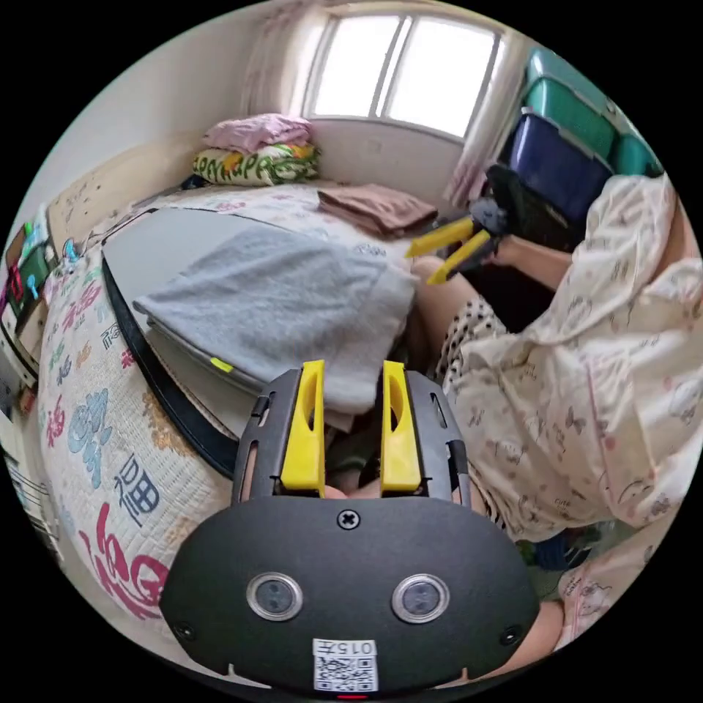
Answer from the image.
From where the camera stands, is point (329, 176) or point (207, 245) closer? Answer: Point (207, 245).
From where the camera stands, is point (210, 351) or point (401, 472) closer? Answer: Point (401, 472).
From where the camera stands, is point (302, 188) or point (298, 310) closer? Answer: Point (298, 310).
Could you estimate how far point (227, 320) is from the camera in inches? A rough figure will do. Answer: Roughly 10 inches.
